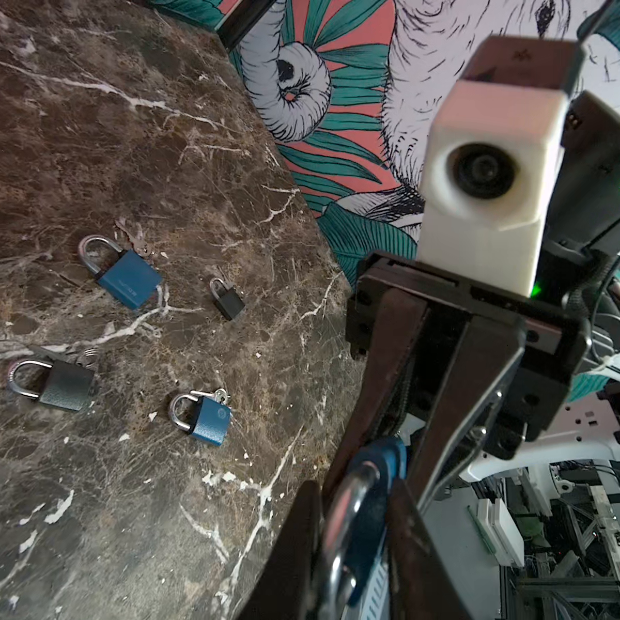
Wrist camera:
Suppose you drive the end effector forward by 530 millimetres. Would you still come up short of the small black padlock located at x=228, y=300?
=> No.
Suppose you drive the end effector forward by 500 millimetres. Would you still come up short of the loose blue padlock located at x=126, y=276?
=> No.
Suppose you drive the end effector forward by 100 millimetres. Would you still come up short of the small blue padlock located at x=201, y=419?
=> Yes.
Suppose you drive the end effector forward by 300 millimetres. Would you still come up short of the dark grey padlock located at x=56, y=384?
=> No.
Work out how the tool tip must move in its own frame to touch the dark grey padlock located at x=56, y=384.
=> The fingertips will meet the dark grey padlock located at x=56, y=384 after a gripper-frame move of 0.217 metres to the left, 0.083 metres down and 0.148 metres forward.
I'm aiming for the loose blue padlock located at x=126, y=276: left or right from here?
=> left
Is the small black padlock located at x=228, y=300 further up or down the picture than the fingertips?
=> In the picture, the small black padlock located at x=228, y=300 appears further up.
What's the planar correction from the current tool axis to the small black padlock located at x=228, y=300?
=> It's 0.144 metres to the left and 0.106 metres down.
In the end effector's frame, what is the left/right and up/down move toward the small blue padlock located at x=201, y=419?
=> To line the gripper up with the small blue padlock located at x=201, y=419 in its own frame, it should move 0.142 metres to the left and 0.165 metres down.
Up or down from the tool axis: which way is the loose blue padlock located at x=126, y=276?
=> In the gripper frame, the vertical direction toward the loose blue padlock located at x=126, y=276 is down.
